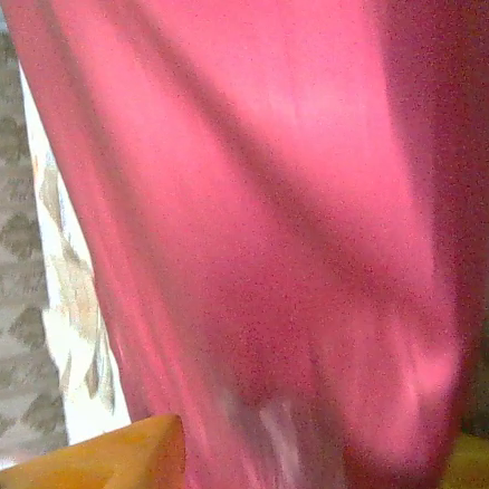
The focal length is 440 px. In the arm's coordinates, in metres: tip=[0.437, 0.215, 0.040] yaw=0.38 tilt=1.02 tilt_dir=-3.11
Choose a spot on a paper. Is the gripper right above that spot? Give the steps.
Paper: pixel (299, 279)
Spot straight below the gripper: (334, 412)
Gap right in the image ≈ -0.012 m
Gap up in the image ≈ 0.030 m
Image right, in the arm's axes = (cos(yaw), sin(yaw)) = (cos(0.38), sin(0.38)) = (0.929, 0.371)
Image up, in the arm's axes = (-sin(yaw), cos(yaw)) = (-0.371, 0.929)
Move = gap right * image right + gap up * image up = -0.012 * (0.929, 0.371) + 0.030 * (-0.371, 0.929) = (-0.022, 0.023) m
Goal = tip + move = (0.437, 0.215) + (-0.022, 0.023) = (0.415, 0.238) m
Length of the move = sqrt((-0.022)^2 + 0.023^2) = 0.032 m
Lined up (within 0.02 m)? 0.032 >= 0.02, so no
